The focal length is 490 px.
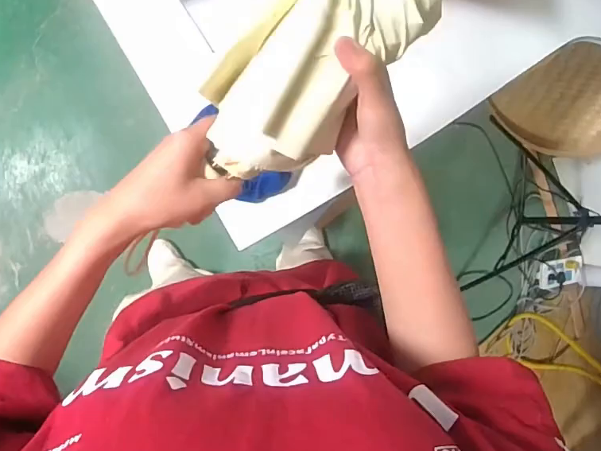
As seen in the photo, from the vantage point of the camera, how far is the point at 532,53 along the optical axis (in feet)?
2.22

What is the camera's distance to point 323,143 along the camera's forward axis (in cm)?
35.5

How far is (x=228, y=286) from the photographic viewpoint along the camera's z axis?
49.2cm

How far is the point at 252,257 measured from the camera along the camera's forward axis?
1.30 meters

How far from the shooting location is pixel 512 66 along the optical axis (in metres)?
0.68

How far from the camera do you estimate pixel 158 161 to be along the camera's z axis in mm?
342

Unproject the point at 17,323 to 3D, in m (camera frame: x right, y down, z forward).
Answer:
(-0.205, 0.077, 0.313)

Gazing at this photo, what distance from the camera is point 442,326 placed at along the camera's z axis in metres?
0.38

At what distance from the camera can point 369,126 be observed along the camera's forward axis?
34.4 cm

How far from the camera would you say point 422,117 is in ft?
2.16
